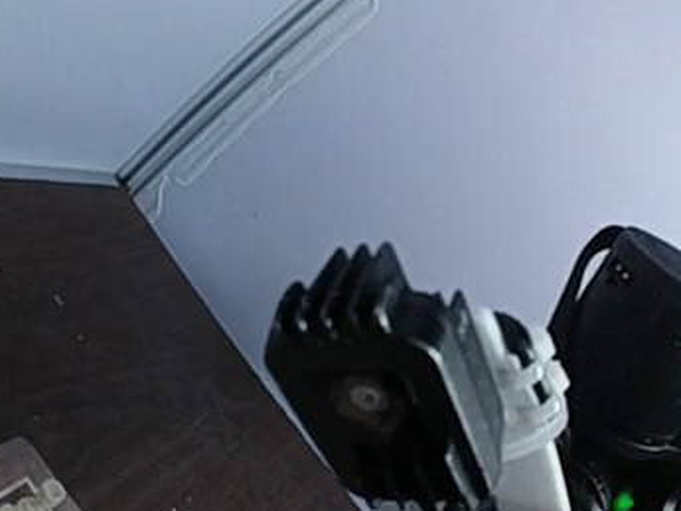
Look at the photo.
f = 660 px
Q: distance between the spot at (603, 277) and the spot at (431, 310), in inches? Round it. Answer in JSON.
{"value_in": 4}
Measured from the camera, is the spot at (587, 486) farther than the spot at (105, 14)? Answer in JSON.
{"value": false}
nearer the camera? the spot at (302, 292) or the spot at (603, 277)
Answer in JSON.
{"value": "spot at (302, 292)"}
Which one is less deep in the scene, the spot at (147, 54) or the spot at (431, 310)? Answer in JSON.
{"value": "spot at (431, 310)"}
